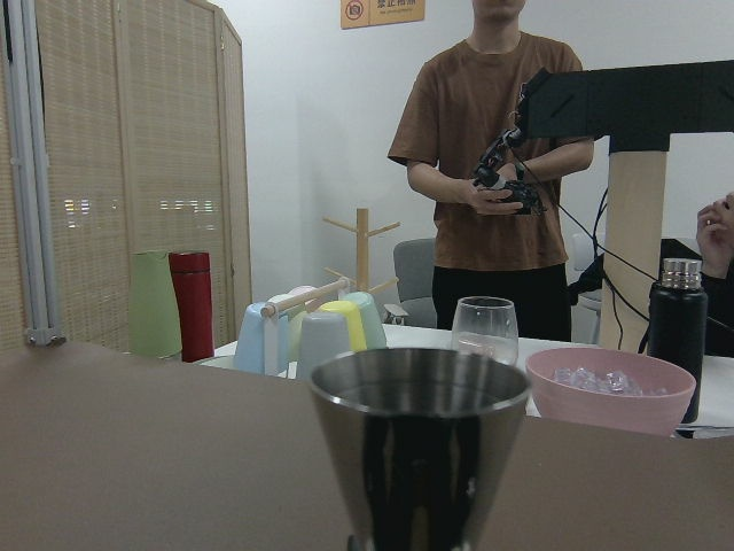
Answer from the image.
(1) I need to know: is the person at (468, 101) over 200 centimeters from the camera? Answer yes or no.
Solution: no
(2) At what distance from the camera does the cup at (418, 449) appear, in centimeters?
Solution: I'd estimate 14.9 centimeters.
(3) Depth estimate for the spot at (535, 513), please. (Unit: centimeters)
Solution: Looks like 36.0 centimeters.
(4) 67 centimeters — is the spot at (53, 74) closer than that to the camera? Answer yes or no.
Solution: no
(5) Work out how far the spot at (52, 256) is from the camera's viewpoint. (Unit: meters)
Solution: The camera is 0.736 meters from the spot at (52, 256).
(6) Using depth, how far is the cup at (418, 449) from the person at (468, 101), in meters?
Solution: They're about 1.390 meters apart.
